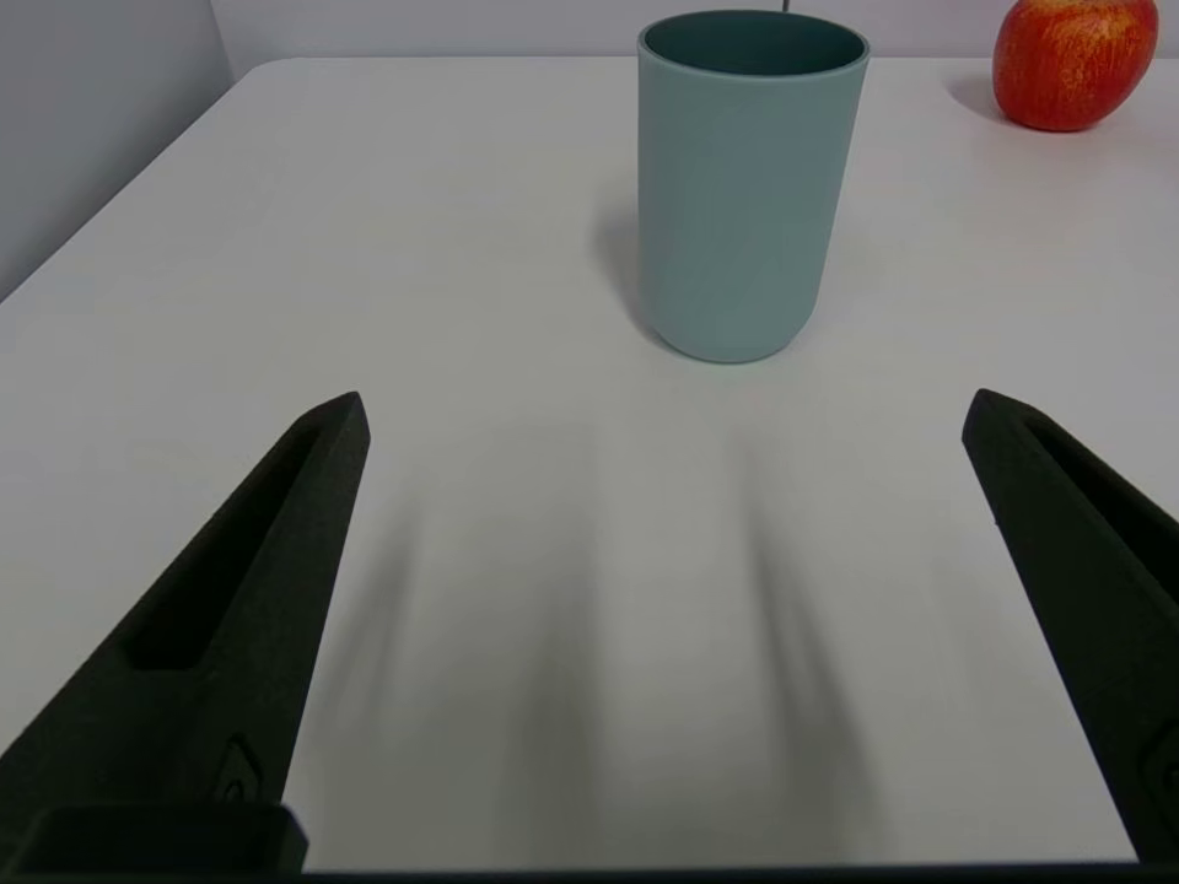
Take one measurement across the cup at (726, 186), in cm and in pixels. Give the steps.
Physical span ≈ 6.6 cm
Edge pixels: (638, 186), (841, 186)
Apparent span = 841 − 638 = 203 px
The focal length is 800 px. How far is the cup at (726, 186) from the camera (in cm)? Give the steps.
Depth = focal length × physical span ÷ apparent span = 800 × 6.6 ÷ 203 = 26.0 cm
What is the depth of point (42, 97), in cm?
36.7
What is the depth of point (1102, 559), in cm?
8.9
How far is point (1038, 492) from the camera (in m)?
0.10
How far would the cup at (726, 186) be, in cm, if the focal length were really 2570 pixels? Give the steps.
Depth = focal length × physical span ÷ apparent span = 2570 × 6.6 ÷ 203 = 83.6 cm
